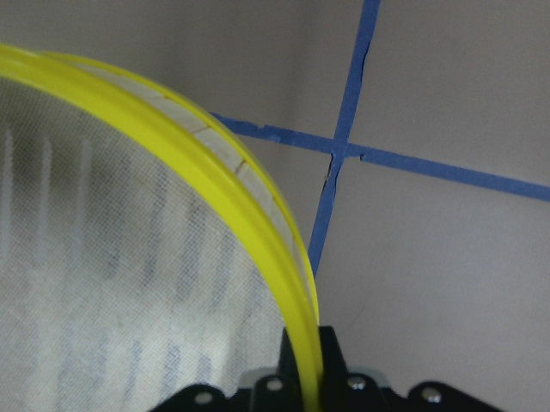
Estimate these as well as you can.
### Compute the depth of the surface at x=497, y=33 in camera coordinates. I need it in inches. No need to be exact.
10

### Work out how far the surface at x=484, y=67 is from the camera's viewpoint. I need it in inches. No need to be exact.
10

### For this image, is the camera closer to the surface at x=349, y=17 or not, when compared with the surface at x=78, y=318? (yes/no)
No.

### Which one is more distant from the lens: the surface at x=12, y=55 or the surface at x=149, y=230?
surface at x=149, y=230

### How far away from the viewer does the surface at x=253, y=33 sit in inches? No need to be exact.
10

